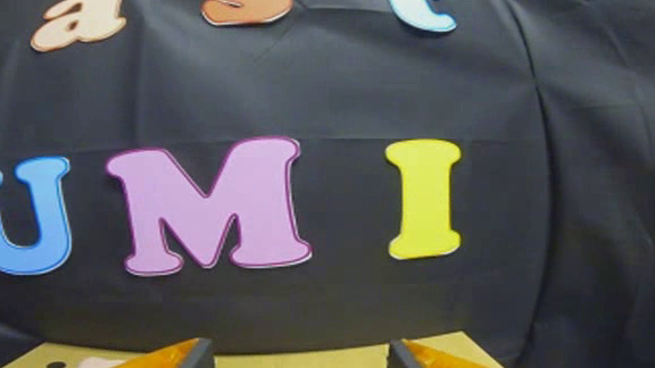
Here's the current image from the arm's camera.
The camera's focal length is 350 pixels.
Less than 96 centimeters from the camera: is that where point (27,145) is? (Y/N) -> Y
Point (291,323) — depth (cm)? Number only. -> 61.0
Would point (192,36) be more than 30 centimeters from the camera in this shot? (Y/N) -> Y
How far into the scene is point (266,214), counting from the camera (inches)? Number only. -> 23.4
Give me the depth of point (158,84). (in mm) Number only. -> 558
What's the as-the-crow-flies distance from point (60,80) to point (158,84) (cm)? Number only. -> 24.0
